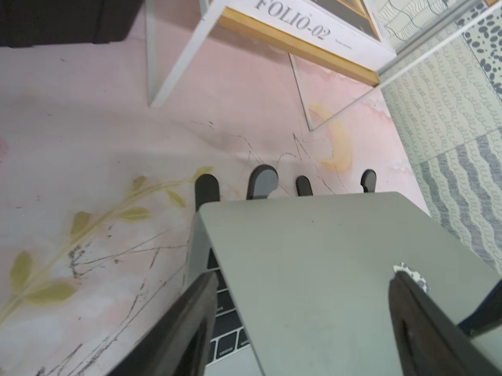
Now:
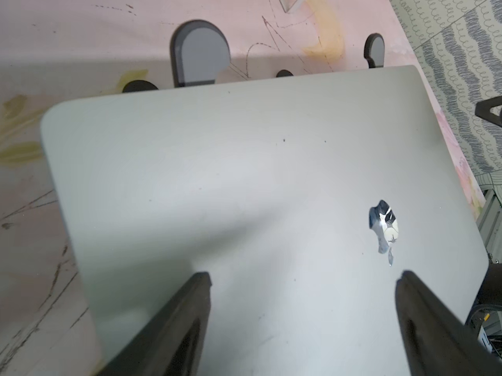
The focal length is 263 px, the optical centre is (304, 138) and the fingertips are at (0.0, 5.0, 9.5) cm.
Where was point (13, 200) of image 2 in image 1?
[124, 245]
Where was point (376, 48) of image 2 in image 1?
[370, 179]
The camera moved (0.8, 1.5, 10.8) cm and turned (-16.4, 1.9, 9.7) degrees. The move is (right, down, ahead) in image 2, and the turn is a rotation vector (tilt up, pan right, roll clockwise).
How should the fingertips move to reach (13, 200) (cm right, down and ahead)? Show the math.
Same point in image 1: (124, 245)
Lens distortion: small
Without the rotation = (124, 245) rotated by (16.4, -1.9, -9.7) degrees = (140, 193)
Parallax in x = 140 - 13 = 127 px
Pixels from centre = 140 - 304 = -164 px
Depth = (focal length × move right - pixels from centre × move ahead) / parallax = (263 × 0.8 - (-164) × 10.8) / 127 = (210.4 - (-1771.2)) / 127 = 1981.6 / 127 = 15.6 cm
Right of the camera ≈ -17.3 cm
Down from the camera ≈ 3.5 cm
From the fingertips = (right, down, depth) - fingertips = (-17.3, 3.5, 15.6) - (0.0, 5.0, 9.5) = (-17.3, -1.5, 6.1) cm
If I closed now, would that point be between the fingertips? no
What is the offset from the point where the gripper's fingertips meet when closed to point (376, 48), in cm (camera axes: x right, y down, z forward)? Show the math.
Same point in image 1: (370, 179)
Lens distortion: small, but non-square pixels can throw off triangulation
Depth by eye ≈ 24.5 cm
Right of the camera ≈ 6.8 cm
Down from the camera ≈ -7.9 cm
From the fingertips = (right, down, depth) - fingertips = (6.8, -7.9, 24.5) - (0.0, 5.0, 9.5) = (6.8, -12.9, 15.0) cm
If I closed now, would that point be between the fingertips? no
